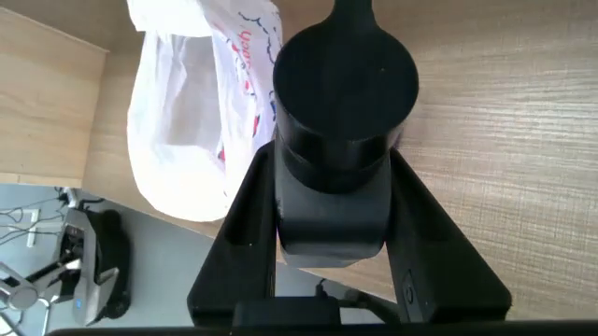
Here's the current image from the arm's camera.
Input: What's the depth of the spot at (189,276) in this frame in inches? Round it. Tell me briefly.
Output: Depth: 54 inches.
Input: How far away does the spot at (40,63) sit from the point where this was shot in inches? Round it. Tell me briefly.
Output: 24 inches from the camera.
Input: Camera distance of the spot at (46,35) in inches? Round it. Tell me briefly.
Output: It's about 24 inches away.
Input: Using depth, how far is the spot at (189,276) from the spot at (26,56) in inches? Round it. Tell me briefly.
Output: roughly 42 inches
Input: How far is the spot at (7,99) from where the picture was taken in inches? Round it. Tell me briefly.
Output: It's roughly 23 inches from the lens.
Input: So how far is the spot at (26,75) from the spot at (7,99) in inches? Round it. Tell me briefly.
Output: Close to 2 inches.
Input: Please tell me the depth of the spot at (26,56) as seen from the camera. Give it in inches. Round it. Tell me briefly.
Output: About 23 inches.
